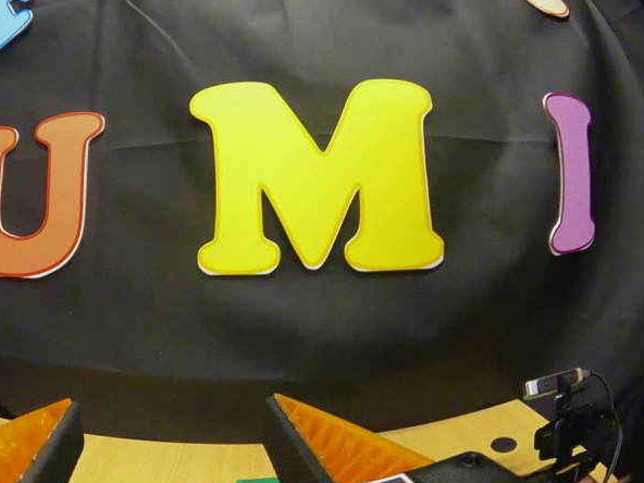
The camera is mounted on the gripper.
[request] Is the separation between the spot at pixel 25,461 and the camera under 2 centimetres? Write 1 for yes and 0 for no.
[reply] 0
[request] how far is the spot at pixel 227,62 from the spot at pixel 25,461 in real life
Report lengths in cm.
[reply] Roughly 47.1 centimetres.
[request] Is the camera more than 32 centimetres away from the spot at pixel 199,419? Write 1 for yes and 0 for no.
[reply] 1
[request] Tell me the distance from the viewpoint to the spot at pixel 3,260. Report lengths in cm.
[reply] Roughly 33.0 centimetres.
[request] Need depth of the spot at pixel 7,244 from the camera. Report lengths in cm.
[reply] Roughly 32.9 centimetres.
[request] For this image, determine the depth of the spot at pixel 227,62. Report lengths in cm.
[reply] Roughly 38.1 centimetres.
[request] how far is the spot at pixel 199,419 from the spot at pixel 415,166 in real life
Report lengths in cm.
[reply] Roughly 50.8 centimetres.
